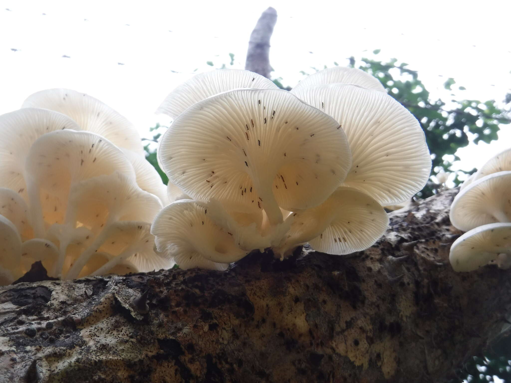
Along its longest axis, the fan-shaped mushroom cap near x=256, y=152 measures 8.7 cm.
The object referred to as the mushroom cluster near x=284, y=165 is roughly 12.4 cm long.
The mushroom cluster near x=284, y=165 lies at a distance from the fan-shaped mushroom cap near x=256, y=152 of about 1.8 cm.
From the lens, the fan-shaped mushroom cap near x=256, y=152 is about 20.9 cm away.
